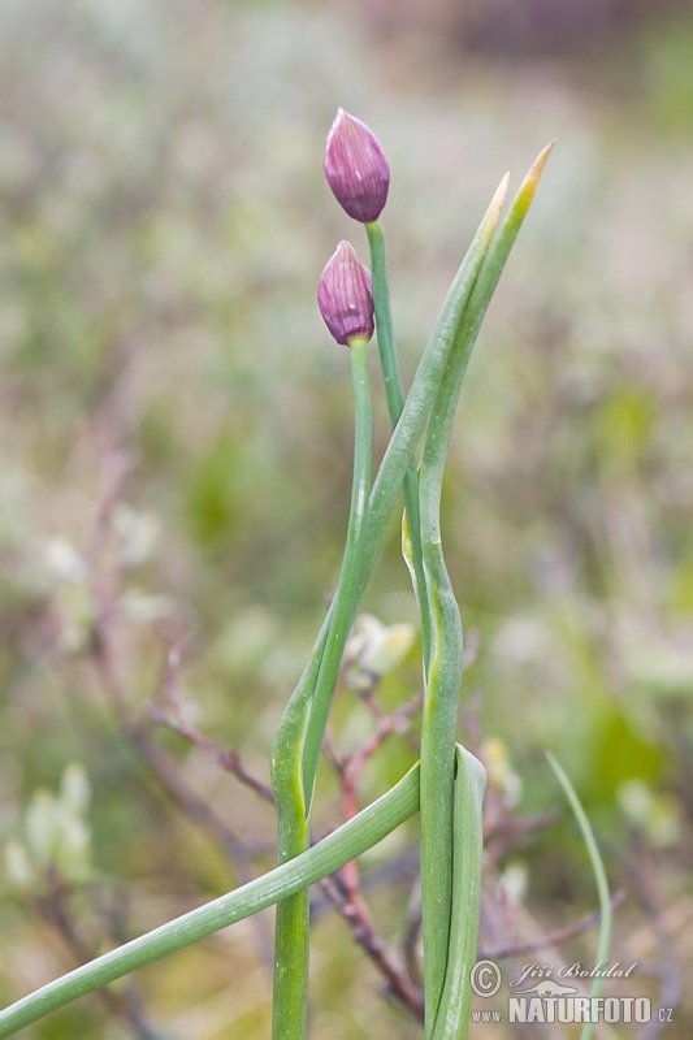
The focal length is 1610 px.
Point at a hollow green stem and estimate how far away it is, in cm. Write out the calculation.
Pixel: (446, 620)
Endpoints: (427, 1030), (550, 146)
Span in pixels = sqrt((550 - 427)**2 + (1030 - 146)**2) = 893 px
Actual span ~ 14.3 cm
Depth = focal length * actual span / span in pixels = 1610 * 14.3 / 893 = 25.8 cm
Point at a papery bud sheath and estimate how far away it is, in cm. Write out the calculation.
Pixel: (356, 168)
Endpoints: (341, 108), (369, 221)
Span in pixels = sqrt((369 - 341)**2 + (221 - 108)**2) = 116 px
Actual span ~ 1.9 cm
Depth = focal length * actual span / span in pixels = 1610 * 1.9 / 116 = 26.4 cm
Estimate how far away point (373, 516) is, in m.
0.256
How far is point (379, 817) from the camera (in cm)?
25.5
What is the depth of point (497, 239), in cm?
24.9
